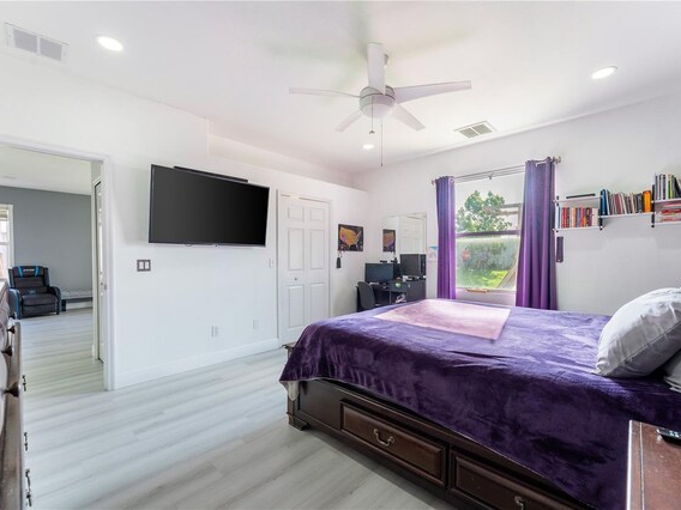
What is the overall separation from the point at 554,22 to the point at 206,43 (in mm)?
2333

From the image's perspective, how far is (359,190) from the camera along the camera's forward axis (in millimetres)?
5466

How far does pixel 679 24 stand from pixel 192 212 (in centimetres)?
407

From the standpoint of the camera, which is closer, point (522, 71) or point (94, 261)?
point (522, 71)

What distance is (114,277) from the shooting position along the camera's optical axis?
299 centimetres

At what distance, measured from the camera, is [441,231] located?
173 inches

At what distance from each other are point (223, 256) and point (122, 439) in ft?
6.53

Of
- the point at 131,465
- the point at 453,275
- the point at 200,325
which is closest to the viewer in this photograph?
the point at 131,465

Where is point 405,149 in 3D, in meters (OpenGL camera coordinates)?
(0.92, 1.49, -4.43)

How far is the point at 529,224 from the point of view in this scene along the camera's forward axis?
11.9ft

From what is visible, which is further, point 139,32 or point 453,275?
point 453,275

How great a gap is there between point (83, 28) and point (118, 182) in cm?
127

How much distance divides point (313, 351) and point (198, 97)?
261 centimetres

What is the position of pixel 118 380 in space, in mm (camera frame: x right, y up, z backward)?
(-2051, -1160, -2992)

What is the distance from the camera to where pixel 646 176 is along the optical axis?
2.98m

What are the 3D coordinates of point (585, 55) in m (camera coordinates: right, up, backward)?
(1.83, 1.48, -2.31)

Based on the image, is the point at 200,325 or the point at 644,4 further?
the point at 200,325

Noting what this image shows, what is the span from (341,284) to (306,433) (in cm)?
302

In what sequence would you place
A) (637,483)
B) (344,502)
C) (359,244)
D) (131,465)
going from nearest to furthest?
(637,483) < (344,502) < (131,465) < (359,244)

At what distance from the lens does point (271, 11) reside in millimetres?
1968

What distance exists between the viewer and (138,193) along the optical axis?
124 inches

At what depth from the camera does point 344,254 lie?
522 centimetres

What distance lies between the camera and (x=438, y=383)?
5.22 feet
